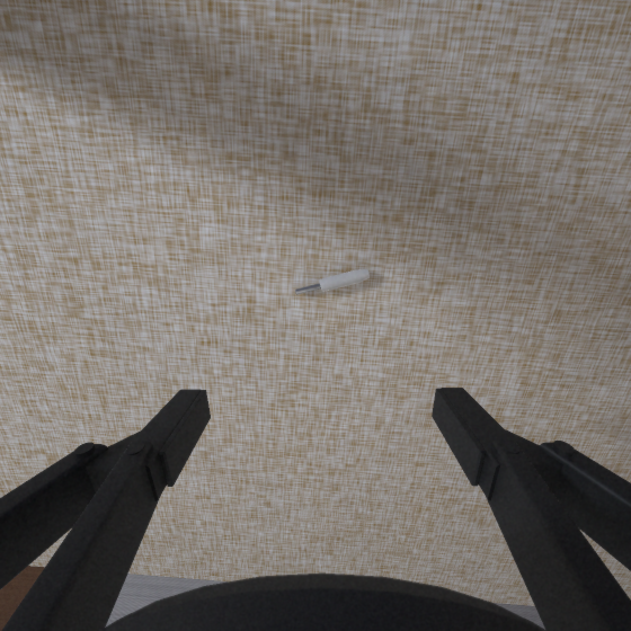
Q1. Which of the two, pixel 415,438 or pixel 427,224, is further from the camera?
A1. Pixel 415,438.

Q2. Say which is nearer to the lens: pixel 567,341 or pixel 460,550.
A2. Pixel 567,341.

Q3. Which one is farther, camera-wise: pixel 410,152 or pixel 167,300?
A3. Pixel 167,300.

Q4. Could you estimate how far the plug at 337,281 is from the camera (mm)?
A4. Around 181 millimetres.

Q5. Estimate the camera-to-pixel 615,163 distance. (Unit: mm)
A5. Around 161 millimetres.

